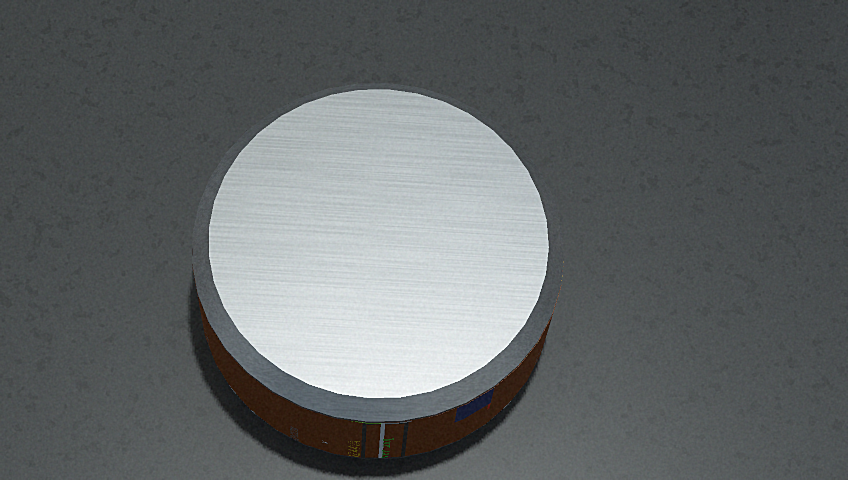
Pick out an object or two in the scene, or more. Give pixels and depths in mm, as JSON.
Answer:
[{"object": "can", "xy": [377, 269], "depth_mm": 390}]

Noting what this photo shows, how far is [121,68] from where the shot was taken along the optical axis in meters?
0.448

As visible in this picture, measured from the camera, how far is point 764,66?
18.01 inches

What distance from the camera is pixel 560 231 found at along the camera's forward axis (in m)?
0.400

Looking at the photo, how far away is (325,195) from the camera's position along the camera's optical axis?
1.302ft

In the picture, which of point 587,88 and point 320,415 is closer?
point 320,415

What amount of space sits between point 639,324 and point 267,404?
0.313 feet

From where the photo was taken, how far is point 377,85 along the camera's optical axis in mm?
412

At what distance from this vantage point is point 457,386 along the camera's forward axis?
0.380 meters

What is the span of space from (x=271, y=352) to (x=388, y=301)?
0.093ft

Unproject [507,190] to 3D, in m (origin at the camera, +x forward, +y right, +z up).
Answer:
(0.400, 0.019, 0.011)

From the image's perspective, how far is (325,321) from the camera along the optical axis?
38.4 centimetres

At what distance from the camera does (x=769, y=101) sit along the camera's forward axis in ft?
1.487

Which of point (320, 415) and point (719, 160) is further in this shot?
point (719, 160)

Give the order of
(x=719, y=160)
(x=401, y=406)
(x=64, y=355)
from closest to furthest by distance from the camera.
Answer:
1. (x=401, y=406)
2. (x=64, y=355)
3. (x=719, y=160)

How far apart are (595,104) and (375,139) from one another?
2.91 inches

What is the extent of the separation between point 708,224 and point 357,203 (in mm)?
96

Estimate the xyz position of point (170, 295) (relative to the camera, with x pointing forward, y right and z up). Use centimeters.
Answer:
(42.3, -6.2, -1.4)
